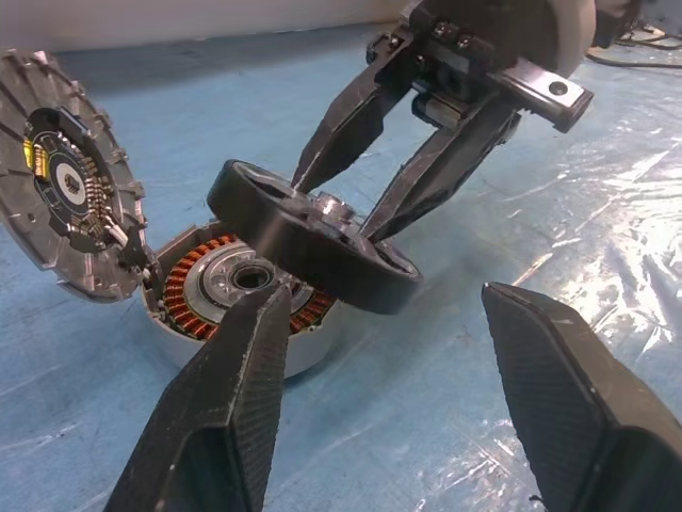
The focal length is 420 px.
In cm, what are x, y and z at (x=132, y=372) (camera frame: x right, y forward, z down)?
(-9.3, 18.3, 5.1)

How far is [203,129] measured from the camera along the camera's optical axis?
38.8 cm

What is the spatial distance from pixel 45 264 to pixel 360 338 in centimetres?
13.4

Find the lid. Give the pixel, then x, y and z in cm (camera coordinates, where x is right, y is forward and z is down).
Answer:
[64, 191], at (-9.5, 14.0, -2.3)

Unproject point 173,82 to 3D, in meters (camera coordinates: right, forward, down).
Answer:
(-0.200, 0.485, -0.205)

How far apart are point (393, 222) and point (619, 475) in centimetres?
9.3

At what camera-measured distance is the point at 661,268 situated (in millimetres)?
258

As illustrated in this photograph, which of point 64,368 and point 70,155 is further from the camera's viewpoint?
point 64,368

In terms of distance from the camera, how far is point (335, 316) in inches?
7.03

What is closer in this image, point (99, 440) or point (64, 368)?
point (99, 440)

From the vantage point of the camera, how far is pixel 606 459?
6.2cm

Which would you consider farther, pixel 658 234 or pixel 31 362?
pixel 658 234

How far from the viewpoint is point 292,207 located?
12.4 centimetres

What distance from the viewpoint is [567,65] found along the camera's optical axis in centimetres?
15.6

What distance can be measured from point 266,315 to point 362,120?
10.8 centimetres

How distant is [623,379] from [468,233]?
0.715 ft

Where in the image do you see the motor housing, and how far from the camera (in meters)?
(213, 290), 0.173 meters

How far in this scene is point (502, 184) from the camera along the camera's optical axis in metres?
0.330

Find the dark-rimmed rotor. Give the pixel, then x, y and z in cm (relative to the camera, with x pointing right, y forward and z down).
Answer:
[309, 241], at (-0.9, 11.5, -0.4)

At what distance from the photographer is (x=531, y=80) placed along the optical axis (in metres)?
0.140
